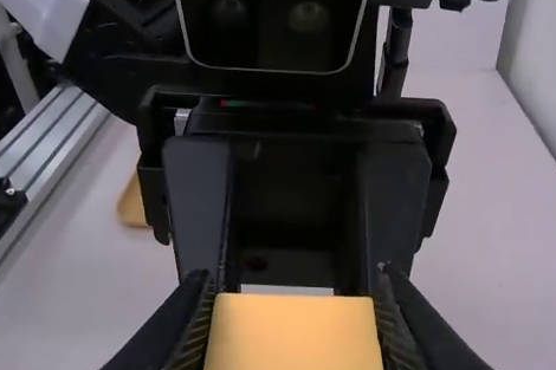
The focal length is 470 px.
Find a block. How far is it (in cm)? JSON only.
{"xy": [295, 346], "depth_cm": 8.4}
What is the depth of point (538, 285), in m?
0.468
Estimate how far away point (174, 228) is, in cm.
11.6
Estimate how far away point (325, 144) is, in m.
0.138
